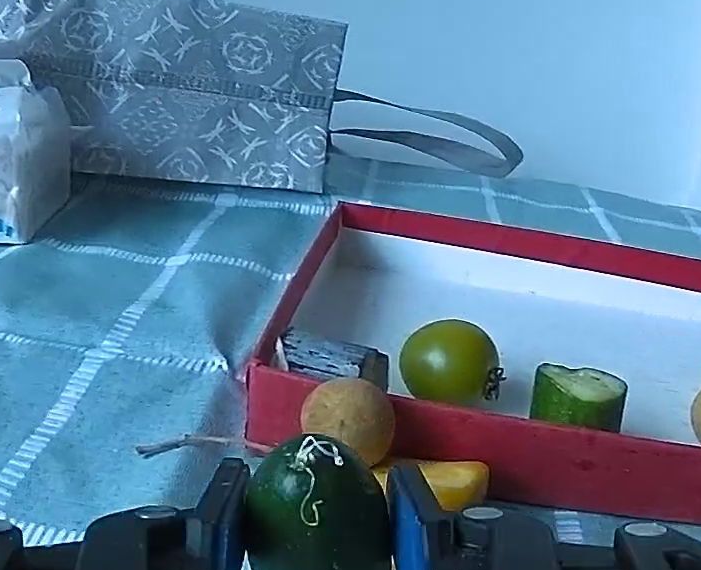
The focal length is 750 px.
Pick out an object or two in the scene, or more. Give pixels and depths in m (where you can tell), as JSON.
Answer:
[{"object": "brown round fruit", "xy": [349, 420]}, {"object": "cucumber slice", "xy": [579, 395], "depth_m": 0.227}, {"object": "grey patterned bag", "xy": [177, 93], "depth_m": 0.477}, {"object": "yellow chunk", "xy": [452, 483]}, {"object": "red tray", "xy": [627, 483], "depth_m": 0.220}]

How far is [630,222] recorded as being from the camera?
1.808ft

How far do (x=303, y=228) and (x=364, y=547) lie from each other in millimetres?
336

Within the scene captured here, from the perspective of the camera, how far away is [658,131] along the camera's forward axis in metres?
0.761

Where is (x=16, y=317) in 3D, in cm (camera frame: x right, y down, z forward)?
(-14.4, 1.4, 30.0)

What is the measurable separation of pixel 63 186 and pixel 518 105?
0.499 meters

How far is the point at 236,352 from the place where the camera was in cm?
29.9

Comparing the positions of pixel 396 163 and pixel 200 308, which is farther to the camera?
pixel 396 163

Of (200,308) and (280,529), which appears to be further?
(200,308)

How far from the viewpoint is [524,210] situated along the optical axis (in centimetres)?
53.9

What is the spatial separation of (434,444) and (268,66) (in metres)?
0.326

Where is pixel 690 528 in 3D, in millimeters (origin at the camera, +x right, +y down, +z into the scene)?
(115, 81, 225)

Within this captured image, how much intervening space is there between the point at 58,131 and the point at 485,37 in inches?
18.95

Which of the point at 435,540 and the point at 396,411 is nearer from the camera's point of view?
the point at 435,540

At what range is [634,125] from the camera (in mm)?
760

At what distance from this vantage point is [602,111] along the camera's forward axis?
29.84 inches

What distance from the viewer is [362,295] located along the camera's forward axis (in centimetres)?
36.3

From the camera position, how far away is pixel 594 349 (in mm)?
339
